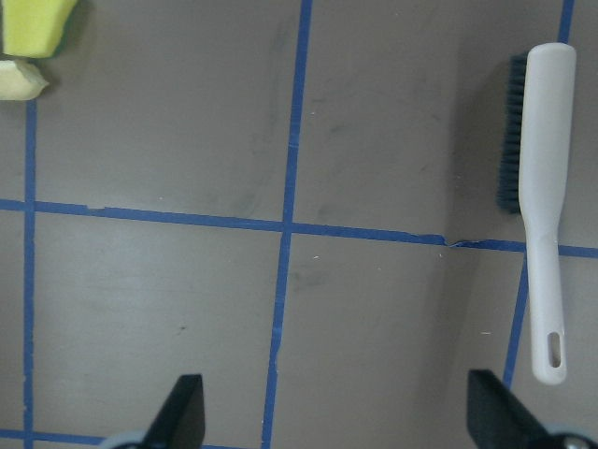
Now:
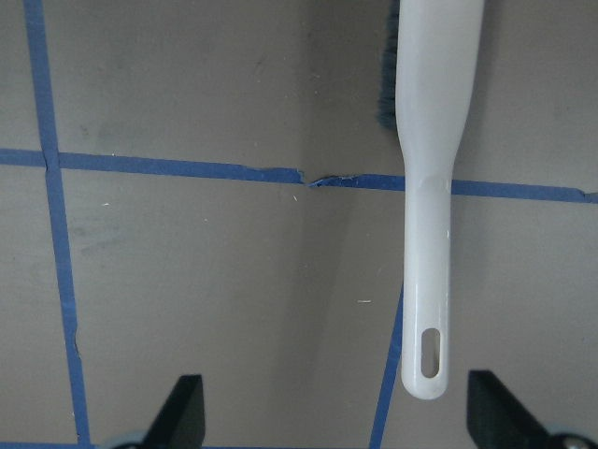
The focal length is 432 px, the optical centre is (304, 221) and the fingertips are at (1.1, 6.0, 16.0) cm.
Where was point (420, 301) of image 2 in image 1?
[544, 313]
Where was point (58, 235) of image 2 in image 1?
[280, 278]
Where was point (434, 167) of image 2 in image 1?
[546, 227]
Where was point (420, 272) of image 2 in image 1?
[542, 295]
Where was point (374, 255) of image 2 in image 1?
[493, 297]
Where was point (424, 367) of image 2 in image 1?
[550, 360]
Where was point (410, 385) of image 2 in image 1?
[541, 374]
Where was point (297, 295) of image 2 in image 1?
[438, 326]
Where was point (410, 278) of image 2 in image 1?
[536, 299]
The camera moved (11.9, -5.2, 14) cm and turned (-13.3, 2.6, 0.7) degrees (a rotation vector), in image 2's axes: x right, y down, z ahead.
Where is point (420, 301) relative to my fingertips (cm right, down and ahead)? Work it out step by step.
Same point in image 1: (544, 313)
Lens distortion: small
Without the rotation = (544, 313) rotated by (13.3, -2.6, -0.7) degrees = (515, 208)
Shift in x = 515 − 420 = 95 px
Pixels from centre = 515 − 304 = 211 px
Depth = (focal length × move right − pixels from centre × move ahead) ÷ shift = (432 × 11.9 − 211 × 14) ÷ 95 = (5140.8 − 2954) ÷ 95 = 2186.8 ÷ 95 = 23.0 cm
Right of the camera = (x − centre x) × depth ÷ focal length = (420 − 304) × 23.0 ÷ 432 = 6.2 cm
Down from the camera = (y − centre y) × depth ÷ focal length = (301 − 221) × 23.0 ÷ 432 = 4.3 cm
From the fingertips = (right, down, depth) − fingertips = (6.2, 4.3, 23.0) − (1.1, 6.0, 16.0) = (5.1, -1.7, 7.0) cm
Would the fingertips close on that exact spot? no
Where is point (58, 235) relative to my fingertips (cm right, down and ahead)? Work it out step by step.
Same point in image 1: (280, 278)
Lens distortion: small
Without the rotation = (280, 278) rotated by (13.3, -2.6, -0.7) degrees = (260, 178)
Shift in x = 260 − 58 = 202 px
Pixels from centre = 260 − 304 = -44 px
Depth = (focal length × move right − pixels from centre × move ahead) ÷ shift = (432 × 11.9 − (-44) × 14) ÷ 202 = (5140.8 − (-616)) ÷ 202 = 5756.8 ÷ 202 = 28.5 cm
Right of the camera = (x − centre x) × depth ÷ focal length = (58 − 304) × 28.5 ÷ 432 = -16.2 cm
Down from the camera = (y − centre y) × depth ÷ focal length = (235 − 221) × 28.5 ÷ 432 = 0.9 cm
From the fingertips = (right, down, depth) − fingertips = (-16.2, 0.9, 28.5) − (1.1, 6.0, 16.0) = (-17.3, -5.1, 12.5) cm
Would the fingertips close on that exact spot? no
